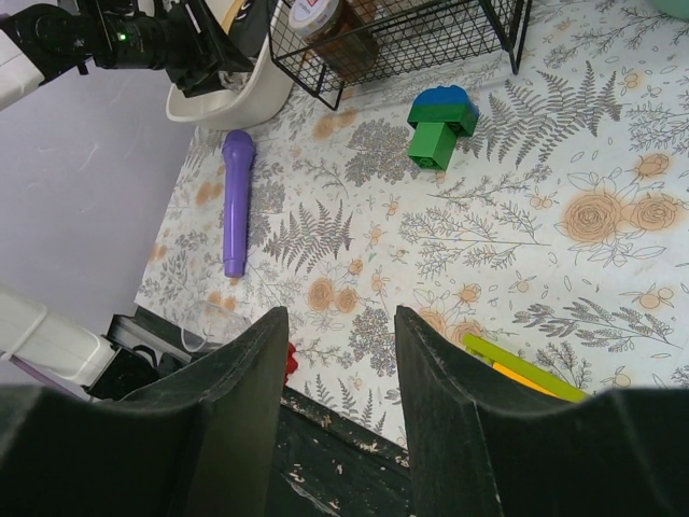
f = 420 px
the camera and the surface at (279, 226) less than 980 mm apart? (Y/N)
Y.
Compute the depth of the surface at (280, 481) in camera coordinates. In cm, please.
Somewhere near 46.4 cm.
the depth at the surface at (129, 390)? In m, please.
I'd say 0.515 m.
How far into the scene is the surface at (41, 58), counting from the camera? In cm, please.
Depth: 40.4 cm.
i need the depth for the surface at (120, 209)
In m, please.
Roughly 0.794 m from the viewpoint.
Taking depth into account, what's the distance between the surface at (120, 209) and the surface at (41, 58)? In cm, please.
~42.3 cm
